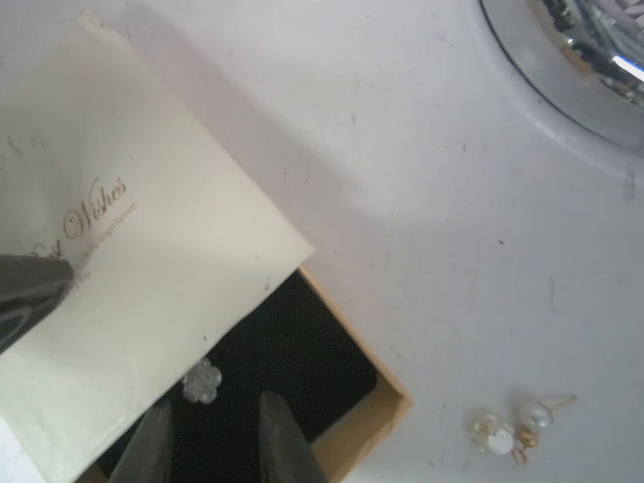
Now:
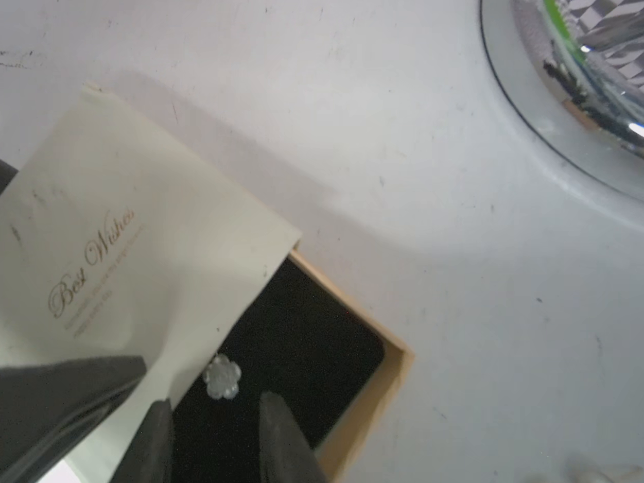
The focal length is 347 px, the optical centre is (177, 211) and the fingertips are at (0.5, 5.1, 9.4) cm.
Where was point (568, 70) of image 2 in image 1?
out of view
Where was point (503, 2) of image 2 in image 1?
out of view
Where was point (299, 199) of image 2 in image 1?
[266, 139]
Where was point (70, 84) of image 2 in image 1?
[7, 0]
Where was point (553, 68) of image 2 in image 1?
out of view
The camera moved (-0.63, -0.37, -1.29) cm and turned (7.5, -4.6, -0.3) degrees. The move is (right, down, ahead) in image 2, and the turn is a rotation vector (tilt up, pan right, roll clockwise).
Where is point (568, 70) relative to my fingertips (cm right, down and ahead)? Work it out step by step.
Same point in image 1: out of view, so can't triangulate
Depth ~ 11.5 cm
Right of the camera ~ 13.0 cm
Down from the camera ~ -4.4 cm
Offset = (right, down, depth) - fingertips = (13.0, -4.4, 11.5) - (0.5, 5.1, 9.4) = (12.5, -9.5, 2.1) cm
Between the fingers? no
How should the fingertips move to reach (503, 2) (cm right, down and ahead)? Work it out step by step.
Same point in image 1: out of view, so can't triangulate
Depth ~ 13.5 cm
Right of the camera ~ 12.7 cm
Down from the camera ~ -7.6 cm
Offset = (right, down, depth) - fingertips = (12.7, -7.6, 13.5) - (0.5, 5.1, 9.4) = (12.2, -12.7, 4.1) cm
Between the fingers? no
